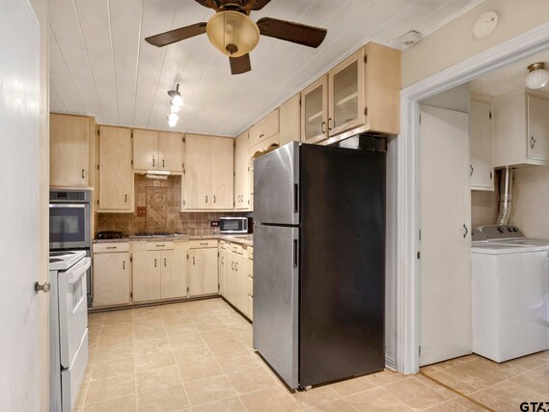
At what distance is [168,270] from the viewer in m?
4.06

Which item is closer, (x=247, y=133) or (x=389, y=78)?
(x=389, y=78)

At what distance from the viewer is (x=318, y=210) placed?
2134mm

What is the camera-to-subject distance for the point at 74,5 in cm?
171

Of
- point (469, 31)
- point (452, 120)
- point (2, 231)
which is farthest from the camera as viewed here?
point (452, 120)

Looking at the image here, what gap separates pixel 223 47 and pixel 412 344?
7.75 feet

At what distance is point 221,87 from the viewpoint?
2.92 m

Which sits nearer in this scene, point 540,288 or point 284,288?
point 284,288

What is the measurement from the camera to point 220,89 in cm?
297

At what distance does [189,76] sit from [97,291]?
2.85m

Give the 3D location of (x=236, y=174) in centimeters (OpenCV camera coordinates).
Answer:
(-59, -50, 468)

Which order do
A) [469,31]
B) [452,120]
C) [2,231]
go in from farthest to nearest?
[452,120]
[469,31]
[2,231]

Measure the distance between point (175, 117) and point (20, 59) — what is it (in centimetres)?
221

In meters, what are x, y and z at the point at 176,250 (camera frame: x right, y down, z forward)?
(-1.37, 0.61, 4.12)

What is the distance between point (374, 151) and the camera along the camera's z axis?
2304 millimetres

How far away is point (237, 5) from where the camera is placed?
1.46m

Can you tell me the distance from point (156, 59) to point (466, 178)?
2763 mm

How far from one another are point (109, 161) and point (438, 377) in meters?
4.27

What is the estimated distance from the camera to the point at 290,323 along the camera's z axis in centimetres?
206

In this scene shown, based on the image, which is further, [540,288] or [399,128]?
[540,288]

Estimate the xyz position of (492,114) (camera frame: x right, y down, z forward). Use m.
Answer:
(2.39, -1.01, 3.40)

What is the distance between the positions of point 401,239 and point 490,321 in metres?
1.11

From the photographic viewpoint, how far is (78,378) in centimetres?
188
